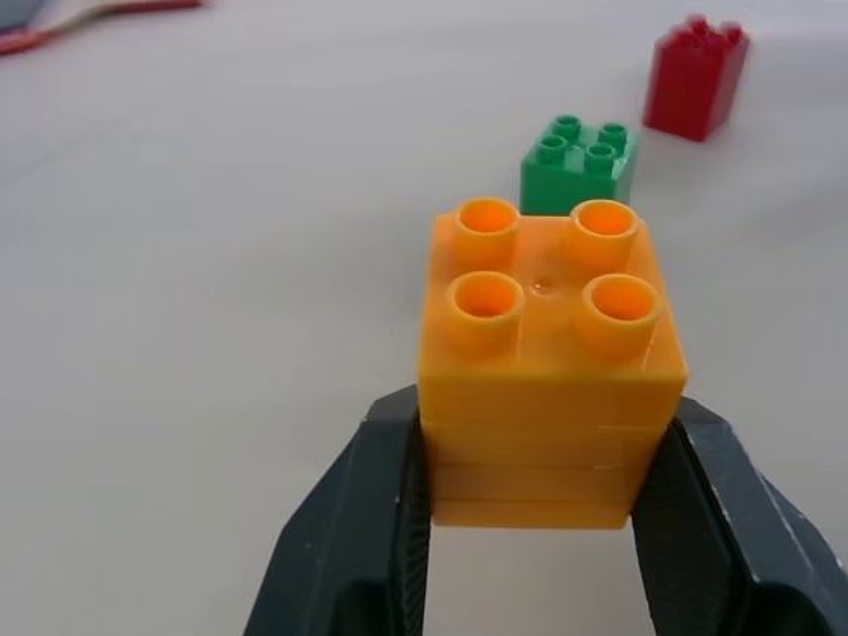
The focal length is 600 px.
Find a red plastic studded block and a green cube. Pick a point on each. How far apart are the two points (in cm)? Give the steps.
Red plastic studded block: pixel (698, 61), depth ≈ 25.4 cm
Green cube: pixel (580, 162), depth ≈ 20.5 cm
Offset across the image ≈ 8.5 cm
Depth offset = 25.4 − 20.5 = 4.9 cm
Total distance = √(offset across the image² + depth offset²) = √(8.5² + 4.9²) = 9.8 cm
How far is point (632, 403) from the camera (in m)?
0.075
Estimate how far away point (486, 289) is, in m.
0.077
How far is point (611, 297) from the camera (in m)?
0.077
